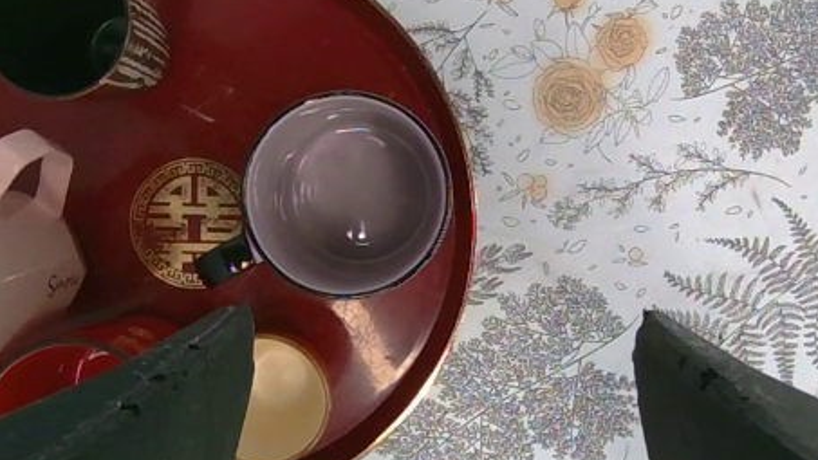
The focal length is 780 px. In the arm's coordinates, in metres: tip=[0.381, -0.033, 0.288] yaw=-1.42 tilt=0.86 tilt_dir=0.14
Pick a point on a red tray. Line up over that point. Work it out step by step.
Red tray: pixel (284, 35)
Where the gripper would land: (440, 259)
Error right in the picture ≈ -0.083 m
Error up in the picture ≈ 0.119 m
Picture right, in the arm's axes = (cos(yaw), sin(yaw)) = (cos(-1.42), sin(-1.42)) = (0.150, -0.989)
Picture up, in the arm's axes = (-sin(yaw), cos(yaw)) = (0.989, 0.150)
Move = error right * picture right + error up * picture up = -0.083 * (0.150, -0.989) + 0.119 * (0.989, 0.150) = (0.105, 0.100) m
New position = tip + move = (0.381, -0.033) + (0.105, 0.100) = (0.486, 0.067) m
Distance to move = sqrt(0.105^2 + 0.100^2) = 0.145 m
Already lined up (within 0.02 m)? 0.145 >= 0.02, so no
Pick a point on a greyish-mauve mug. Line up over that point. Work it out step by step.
Greyish-mauve mug: pixel (347, 179)
Where the gripper would land: (440, 259)
Error right in the picture ≈ -0.047 m
Error up in the picture ≈ 0.042 m
Picture right, in the arm's axes = (cos(yaw), sin(yaw)) = (cos(-1.42), sin(-1.42)) = (0.150, -0.989)
Picture up, in the arm's axes = (-sin(yaw), cos(yaw)) = (0.989, 0.150)
Move = error right * picture right + error up * picture up = -0.047 * (0.150, -0.989) + 0.042 * (0.989, 0.150) = (0.034, 0.053) m
New position = tip + move = (0.381, -0.033) + (0.034, 0.053) = (0.415, 0.020) m
Distance to move = sqrt(0.034^2 + 0.053^2) = 0.063 m
Already lined up (within 0.02 m)? 0.063 >= 0.02, so no
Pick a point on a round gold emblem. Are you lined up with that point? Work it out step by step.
Round gold emblem: pixel (188, 219)
Where the gripper would land: (440, 259)
Error right in the picture ≈ -0.135 m
Error up in the picture ≈ 0.022 m
Picture right, in the arm's axes = (cos(yaw), sin(yaw)) = (cos(-1.42), sin(-1.42)) = (0.150, -0.989)
Picture up, in the arm's axes = (-sin(yaw), cos(yaw)) = (0.989, 0.150)
Move = error right * picture right + error up * picture up = -0.135 * (0.150, -0.989) + 0.022 * (0.989, 0.150) = (0.002, 0.137) m
New position = tip + move = (0.381, -0.033) + (0.002, 0.137) = (0.383, 0.104) m
Distance to move = sqrt(0.002^2 + 0.137^2) = 0.137 m
Lined up (within 0.02 m)? 0.137 >= 0.02, so no
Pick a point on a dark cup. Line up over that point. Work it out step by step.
Dark cup: pixel (65, 22)
Where the gripper would land: (440, 259)
Error right in the picture ≈ -0.179 m
Error up in the picture ≈ 0.115 m
Picture right, in the arm's axes = (cos(yaw), sin(yaw)) = (cos(-1.42), sin(-1.42)) = (0.150, -0.989)
Picture up, in the arm's axes = (-sin(yaw), cos(yaw)) = (0.989, 0.150)
Move = error right * picture right + error up * picture up = -0.179 * (0.150, -0.989) + 0.115 * (0.989, 0.150) = (0.087, 0.194) m
New position = tip + move = (0.381, -0.033) + (0.087, 0.194) = (0.468, 0.161) m
Distance to move = sqrt(0.087^2 + 0.194^2) = 0.213 m
Already lined up (within 0.02 m)? 0.213 >= 0.02, so no
